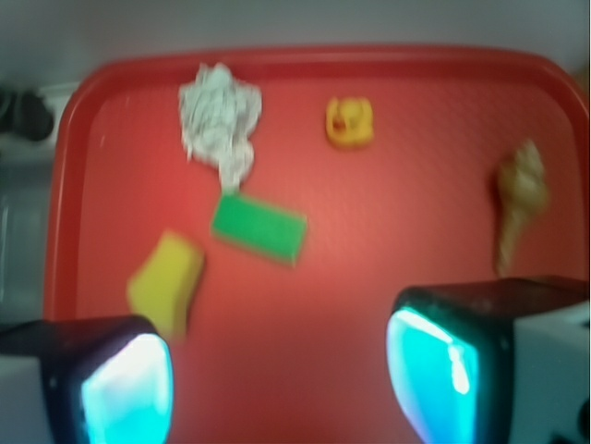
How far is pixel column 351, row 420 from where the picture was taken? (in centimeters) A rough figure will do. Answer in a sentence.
Pixel column 351, row 420 lies at roughly 20 centimetres from the camera.
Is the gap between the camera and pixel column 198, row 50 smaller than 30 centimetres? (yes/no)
yes
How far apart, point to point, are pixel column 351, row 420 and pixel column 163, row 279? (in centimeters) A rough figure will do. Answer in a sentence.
Pixel column 351, row 420 and pixel column 163, row 279 sit about 15 centimetres from each other.
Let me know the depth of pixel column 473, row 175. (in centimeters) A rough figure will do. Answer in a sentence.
Pixel column 473, row 175 has a depth from the camera of 21 centimetres.
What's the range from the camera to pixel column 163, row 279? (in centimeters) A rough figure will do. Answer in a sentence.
The photo places pixel column 163, row 279 at a depth of 19 centimetres.
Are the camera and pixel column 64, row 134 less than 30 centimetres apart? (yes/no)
yes
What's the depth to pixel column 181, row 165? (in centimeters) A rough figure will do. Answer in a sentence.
Pixel column 181, row 165 sits 23 centimetres from the camera.
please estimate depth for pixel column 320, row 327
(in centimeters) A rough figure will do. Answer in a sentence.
The camera sees pixel column 320, row 327 at a depth of 21 centimetres.
